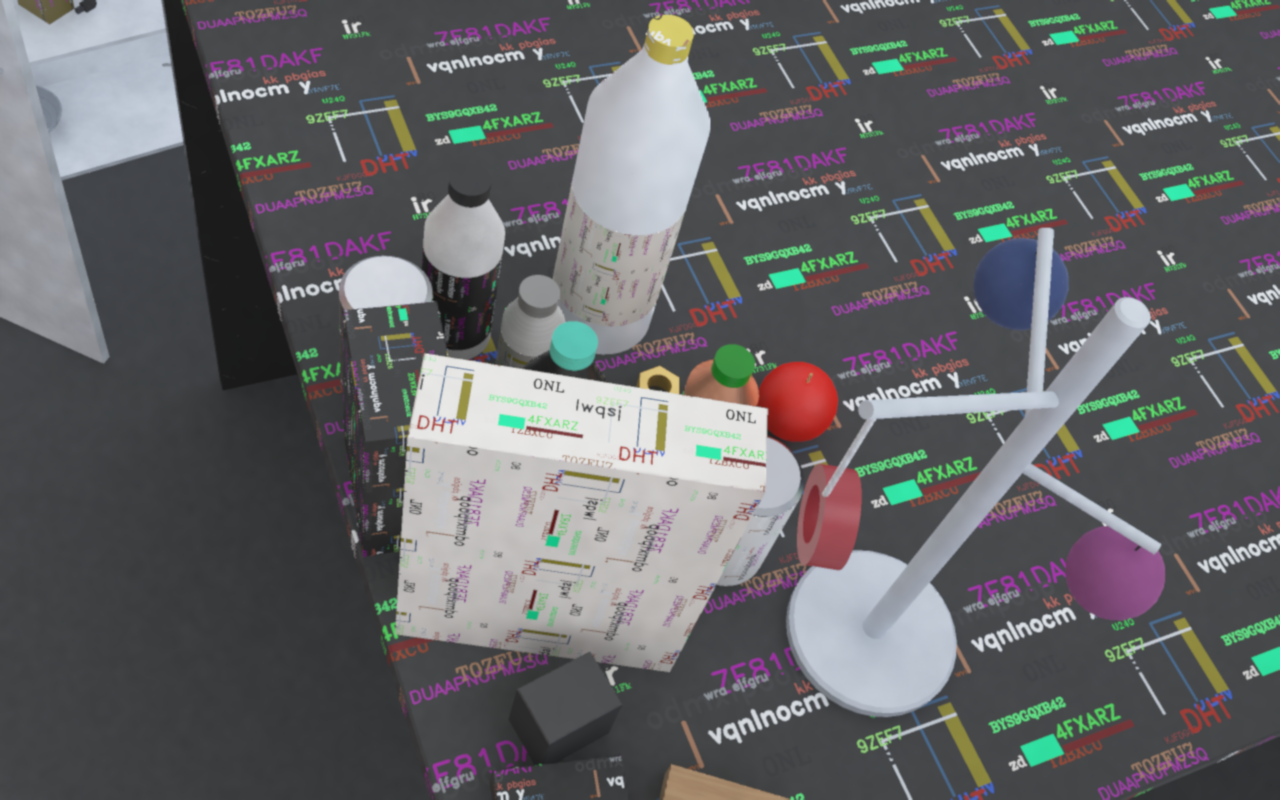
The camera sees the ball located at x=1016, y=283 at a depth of 793 millimeters.
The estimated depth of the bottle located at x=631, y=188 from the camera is 932 millimeters.
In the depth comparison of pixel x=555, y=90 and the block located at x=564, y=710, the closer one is the block located at x=564, y=710.
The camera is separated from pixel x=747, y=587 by 1008 millimeters.
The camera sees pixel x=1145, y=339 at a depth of 1219 millimeters.
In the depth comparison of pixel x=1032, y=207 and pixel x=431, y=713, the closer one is pixel x=431, y=713.
